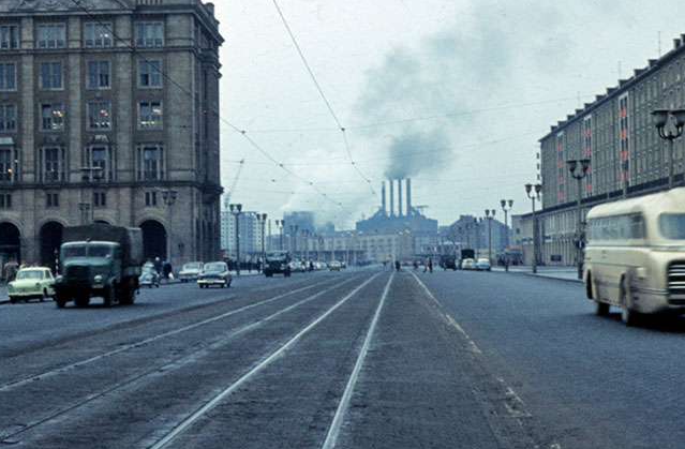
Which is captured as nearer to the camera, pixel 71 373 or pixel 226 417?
pixel 226 417

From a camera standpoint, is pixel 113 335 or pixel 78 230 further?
pixel 78 230

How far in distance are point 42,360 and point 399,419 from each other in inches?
309

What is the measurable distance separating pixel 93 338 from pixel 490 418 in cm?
1233

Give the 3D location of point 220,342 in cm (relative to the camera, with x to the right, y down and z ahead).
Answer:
(-224, 216, 1841)

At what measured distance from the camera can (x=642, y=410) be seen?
9.68m

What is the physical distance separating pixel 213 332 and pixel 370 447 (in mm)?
13237

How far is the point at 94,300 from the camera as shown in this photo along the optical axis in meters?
42.6

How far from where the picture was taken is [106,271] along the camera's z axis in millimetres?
35540

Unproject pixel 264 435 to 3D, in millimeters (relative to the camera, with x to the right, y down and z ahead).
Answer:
(-665, 1794, 8568)

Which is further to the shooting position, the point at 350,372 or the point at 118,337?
the point at 118,337

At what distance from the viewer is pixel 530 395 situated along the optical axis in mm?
10838

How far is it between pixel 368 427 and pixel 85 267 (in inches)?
1093

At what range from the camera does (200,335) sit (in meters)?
20.1

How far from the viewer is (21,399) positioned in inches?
433

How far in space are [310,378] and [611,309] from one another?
16.9m

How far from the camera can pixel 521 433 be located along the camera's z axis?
8574 mm

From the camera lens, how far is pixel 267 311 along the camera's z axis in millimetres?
29746

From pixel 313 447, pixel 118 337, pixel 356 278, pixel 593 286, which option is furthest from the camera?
pixel 356 278

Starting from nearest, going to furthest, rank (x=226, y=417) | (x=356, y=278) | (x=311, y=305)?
(x=226, y=417)
(x=311, y=305)
(x=356, y=278)

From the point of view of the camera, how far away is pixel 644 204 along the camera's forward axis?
20522 mm

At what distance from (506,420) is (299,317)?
1694 cm

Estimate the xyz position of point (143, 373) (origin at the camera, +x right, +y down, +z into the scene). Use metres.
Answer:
(-2.64, 1.97, 13.32)
